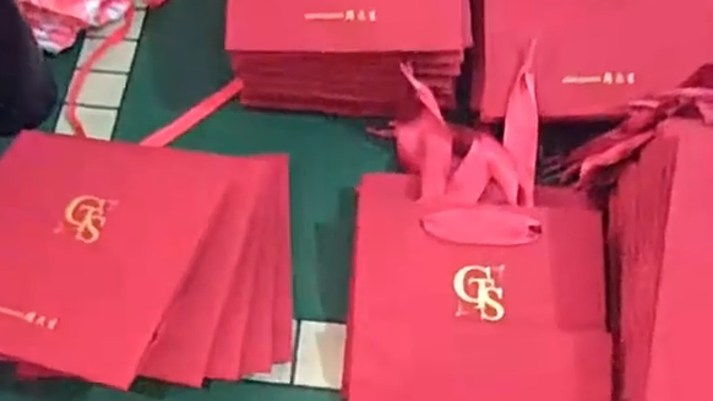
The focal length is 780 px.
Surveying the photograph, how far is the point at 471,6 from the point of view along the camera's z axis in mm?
484

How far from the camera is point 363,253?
1.477ft

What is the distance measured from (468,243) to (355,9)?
0.15m

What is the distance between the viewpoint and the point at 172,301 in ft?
1.32

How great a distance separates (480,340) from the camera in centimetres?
43.6

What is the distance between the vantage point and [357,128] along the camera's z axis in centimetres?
52.9

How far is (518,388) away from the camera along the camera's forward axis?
0.43 metres

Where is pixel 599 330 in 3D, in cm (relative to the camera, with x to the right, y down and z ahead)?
(13.1, 7.1, 43.1)

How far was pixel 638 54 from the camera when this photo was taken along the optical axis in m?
0.48

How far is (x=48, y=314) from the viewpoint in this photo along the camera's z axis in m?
0.39

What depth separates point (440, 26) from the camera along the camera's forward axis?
47.0 centimetres

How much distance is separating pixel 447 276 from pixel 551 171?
11.8cm

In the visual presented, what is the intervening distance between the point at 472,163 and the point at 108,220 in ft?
0.71

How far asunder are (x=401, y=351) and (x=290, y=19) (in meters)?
0.21

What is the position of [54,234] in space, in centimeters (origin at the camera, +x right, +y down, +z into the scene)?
(-16.7, 1.9, 41.9)

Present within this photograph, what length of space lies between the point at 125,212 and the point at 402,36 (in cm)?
19.2

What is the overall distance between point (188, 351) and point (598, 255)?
23.2 centimetres

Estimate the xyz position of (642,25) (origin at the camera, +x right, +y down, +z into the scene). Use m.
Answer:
(0.170, -0.105, 0.484)
